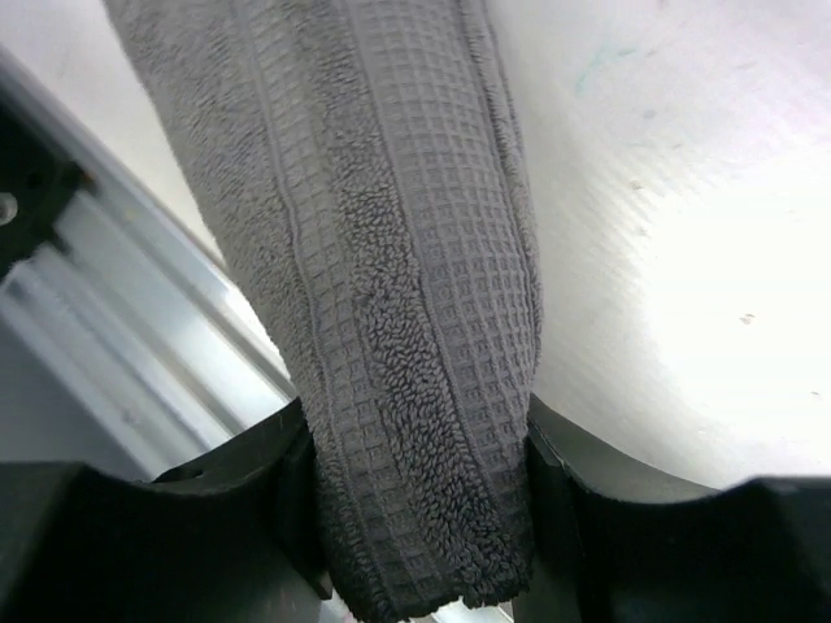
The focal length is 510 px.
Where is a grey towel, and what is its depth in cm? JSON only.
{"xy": [344, 135], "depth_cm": 9.7}
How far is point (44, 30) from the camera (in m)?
0.222
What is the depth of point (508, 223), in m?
0.108
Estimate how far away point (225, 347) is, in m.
0.207
